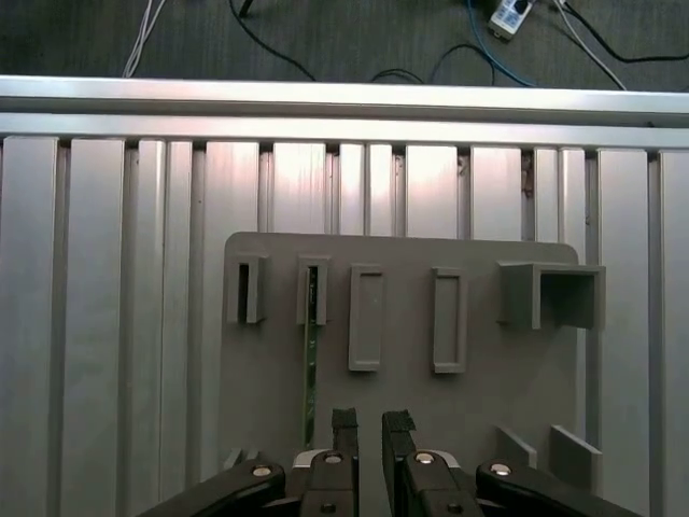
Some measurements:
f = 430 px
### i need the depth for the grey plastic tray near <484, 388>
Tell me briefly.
Roughly 246 mm.

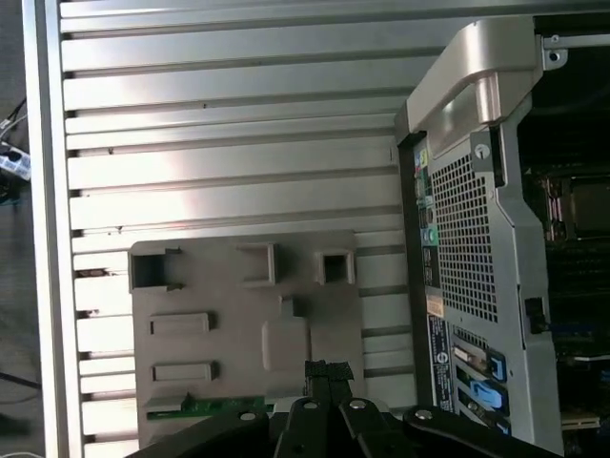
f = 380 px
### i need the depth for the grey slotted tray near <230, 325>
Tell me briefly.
Roughly 359 mm.

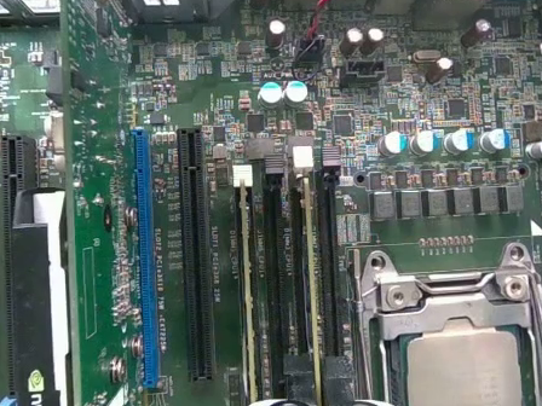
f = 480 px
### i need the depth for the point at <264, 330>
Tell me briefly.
Roughly 178 mm.

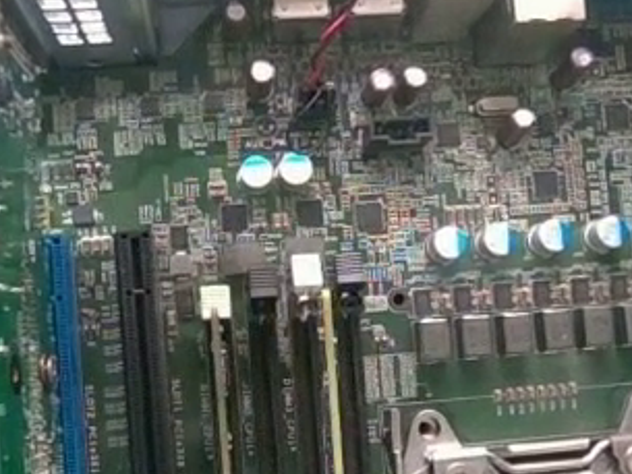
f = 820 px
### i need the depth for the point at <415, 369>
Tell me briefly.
Roughly 203 mm.

